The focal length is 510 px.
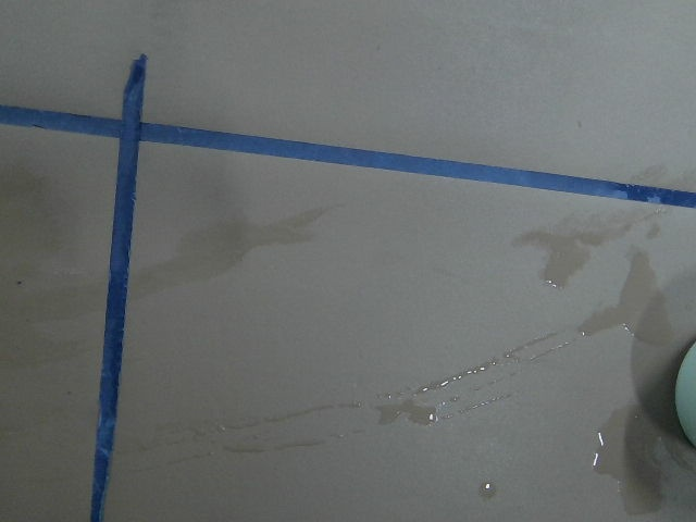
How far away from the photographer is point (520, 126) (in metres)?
0.314

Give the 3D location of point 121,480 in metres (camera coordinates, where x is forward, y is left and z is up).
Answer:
(0.286, 0.129, -0.123)

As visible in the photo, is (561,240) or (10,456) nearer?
(10,456)

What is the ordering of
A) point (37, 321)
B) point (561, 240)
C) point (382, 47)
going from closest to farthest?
1. point (37, 321)
2. point (382, 47)
3. point (561, 240)

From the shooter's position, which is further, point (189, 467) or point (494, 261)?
point (494, 261)

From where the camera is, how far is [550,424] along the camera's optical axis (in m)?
0.326

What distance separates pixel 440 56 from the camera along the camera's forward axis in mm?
304

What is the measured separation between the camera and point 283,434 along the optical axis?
29.9 centimetres

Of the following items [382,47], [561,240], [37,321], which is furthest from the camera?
[561,240]

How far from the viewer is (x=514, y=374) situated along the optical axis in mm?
321

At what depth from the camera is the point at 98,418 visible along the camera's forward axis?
283 millimetres

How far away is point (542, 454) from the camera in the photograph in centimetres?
32.6

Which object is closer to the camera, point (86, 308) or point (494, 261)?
point (86, 308)

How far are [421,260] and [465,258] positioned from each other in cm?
2.9

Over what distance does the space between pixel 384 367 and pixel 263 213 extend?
117mm

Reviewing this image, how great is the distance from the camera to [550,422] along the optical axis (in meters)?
0.326

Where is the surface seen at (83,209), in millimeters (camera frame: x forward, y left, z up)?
(277, 145, 30)

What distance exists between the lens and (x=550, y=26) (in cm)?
31.4

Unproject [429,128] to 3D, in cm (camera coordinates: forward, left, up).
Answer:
(30.5, -4.9, 8.2)

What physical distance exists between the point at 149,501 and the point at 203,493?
30mm

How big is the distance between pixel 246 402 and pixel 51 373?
10.7 centimetres

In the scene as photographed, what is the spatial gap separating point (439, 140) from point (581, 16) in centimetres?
12.2

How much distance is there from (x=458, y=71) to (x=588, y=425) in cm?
24.2
